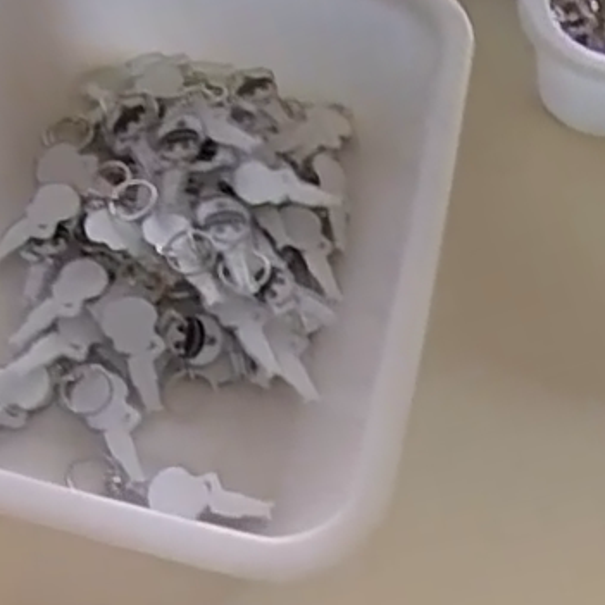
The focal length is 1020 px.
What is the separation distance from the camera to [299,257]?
20.73 inches

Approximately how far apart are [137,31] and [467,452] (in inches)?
11.59

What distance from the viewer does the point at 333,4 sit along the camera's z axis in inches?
22.20

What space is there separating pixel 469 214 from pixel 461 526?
165mm

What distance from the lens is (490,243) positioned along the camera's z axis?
1.824ft

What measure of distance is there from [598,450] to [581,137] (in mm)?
183

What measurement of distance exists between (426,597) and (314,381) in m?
0.125

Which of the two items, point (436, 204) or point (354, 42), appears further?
point (354, 42)

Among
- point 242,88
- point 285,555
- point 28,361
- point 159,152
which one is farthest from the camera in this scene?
point 242,88

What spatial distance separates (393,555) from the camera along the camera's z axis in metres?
0.519

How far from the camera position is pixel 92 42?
579 mm

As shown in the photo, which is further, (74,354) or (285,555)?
(74,354)

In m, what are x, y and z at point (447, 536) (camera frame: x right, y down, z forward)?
(0.073, 0.119, 0.522)

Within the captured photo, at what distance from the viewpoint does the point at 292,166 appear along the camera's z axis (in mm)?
547

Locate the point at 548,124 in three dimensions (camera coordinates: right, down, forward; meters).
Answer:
(0.139, -0.100, 0.594)

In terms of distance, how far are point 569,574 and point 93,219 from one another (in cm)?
29.4

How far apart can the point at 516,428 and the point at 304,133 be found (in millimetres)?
193

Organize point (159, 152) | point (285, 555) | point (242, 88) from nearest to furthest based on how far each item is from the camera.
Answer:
point (285, 555) < point (159, 152) < point (242, 88)

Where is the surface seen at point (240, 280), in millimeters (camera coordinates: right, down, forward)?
(-30, -11, 497)

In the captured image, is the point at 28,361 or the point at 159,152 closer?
the point at 28,361

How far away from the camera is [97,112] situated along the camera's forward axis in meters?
0.559

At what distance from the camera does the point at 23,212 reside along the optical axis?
0.526 m

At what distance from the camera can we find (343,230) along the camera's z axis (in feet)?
1.779
